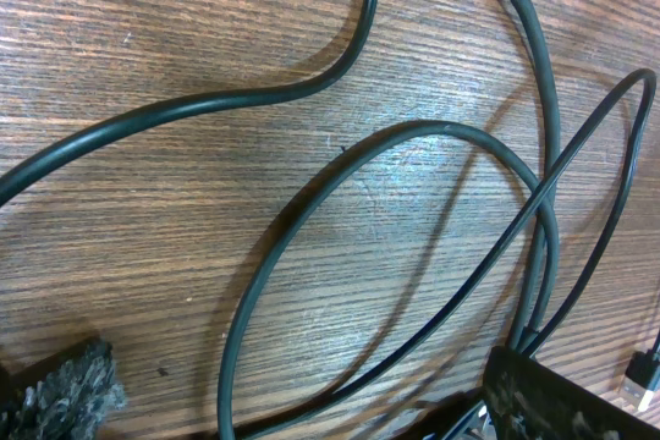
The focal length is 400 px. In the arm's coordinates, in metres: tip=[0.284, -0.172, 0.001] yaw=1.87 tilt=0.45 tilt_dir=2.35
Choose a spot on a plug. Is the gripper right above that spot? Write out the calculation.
Plug: at (647, 370)
Where the gripper would land: (269, 321)
Offset right in the picture ≈ 0.219 m
Offset up in the picture ≈ -0.077 m
Picture right, in the arm's axes = (cos(yaw), sin(yaw)) = (cos(1.87), sin(1.87)) = (-0.295, 0.956)
Picture up, in the arm's axes = (-sin(yaw), cos(yaw)) = (-0.956, -0.295)
Move = offset right × picture right + offset up × picture up = 0.219 × (-0.295, 0.956) + (-0.077) × (-0.956, -0.295) = (0.009, 0.232) m
Goal = tip + move = (0.284, -0.172) + (0.009, 0.232) = (0.293, 0.060) m
Length of the move = √(0.009² + 0.232²) = 0.232 m
Lined up (within 0.02 m)? 0.232 ≥ 0.02, so no
